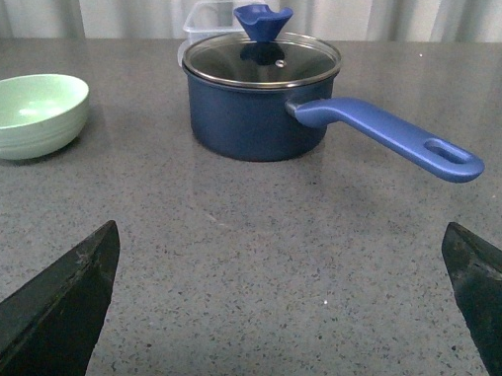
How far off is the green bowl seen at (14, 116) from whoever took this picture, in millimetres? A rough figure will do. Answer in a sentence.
The distance from the camera to the green bowl seen at (14, 116) is 452 millimeters.
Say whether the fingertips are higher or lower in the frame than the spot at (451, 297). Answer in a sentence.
In the frame, the fingertips appear higher than the spot at (451, 297).
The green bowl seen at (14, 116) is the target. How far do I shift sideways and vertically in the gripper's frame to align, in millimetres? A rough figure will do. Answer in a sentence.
To line the gripper up with the green bowl seen at (14, 116) in its own frame, it should move 272 millimeters to the left and 130 millimeters down.
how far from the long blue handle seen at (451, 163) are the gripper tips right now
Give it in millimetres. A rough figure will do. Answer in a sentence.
The gap between the jaw tips and the long blue handle seen at (451, 163) is about 180 millimeters.
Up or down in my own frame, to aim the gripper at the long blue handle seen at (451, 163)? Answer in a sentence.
In the tool frame, the vertical direction toward the long blue handle seen at (451, 163) is down.
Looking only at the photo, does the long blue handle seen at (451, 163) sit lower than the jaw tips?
No.
